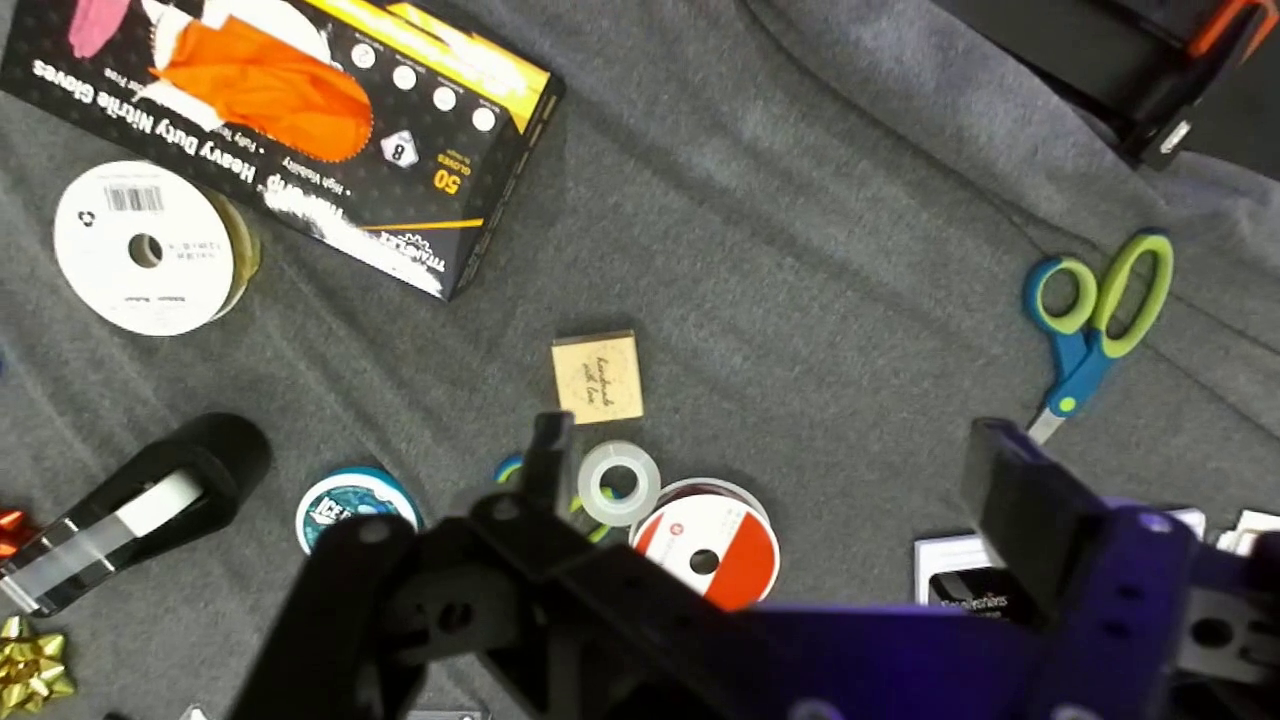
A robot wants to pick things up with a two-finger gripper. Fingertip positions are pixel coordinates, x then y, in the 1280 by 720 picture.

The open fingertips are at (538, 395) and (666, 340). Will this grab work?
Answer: Yes

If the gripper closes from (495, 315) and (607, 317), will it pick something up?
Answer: No

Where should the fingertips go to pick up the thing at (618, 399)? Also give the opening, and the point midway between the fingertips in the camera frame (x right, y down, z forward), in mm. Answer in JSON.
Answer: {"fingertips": [[543, 379], [654, 364]], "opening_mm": 70, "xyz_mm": [-26, 5, 459]}

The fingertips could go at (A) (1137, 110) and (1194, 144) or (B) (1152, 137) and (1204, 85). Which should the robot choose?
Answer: A

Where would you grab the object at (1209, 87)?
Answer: [[1153, 93], [1201, 129]]

